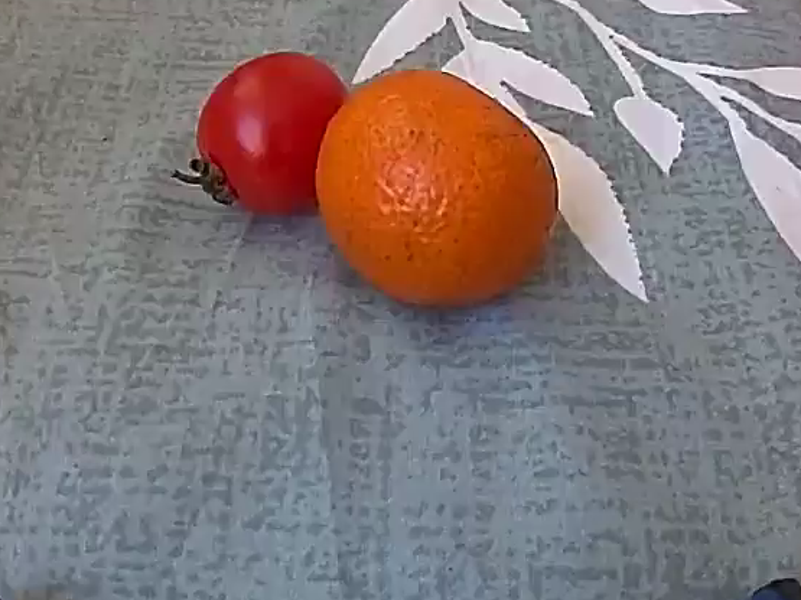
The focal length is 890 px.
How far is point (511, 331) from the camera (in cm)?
14.0
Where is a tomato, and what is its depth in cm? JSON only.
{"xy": [266, 130], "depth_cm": 14.2}
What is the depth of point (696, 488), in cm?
12.2
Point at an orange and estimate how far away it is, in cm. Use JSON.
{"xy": [436, 188], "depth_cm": 12.4}
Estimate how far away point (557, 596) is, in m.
0.112
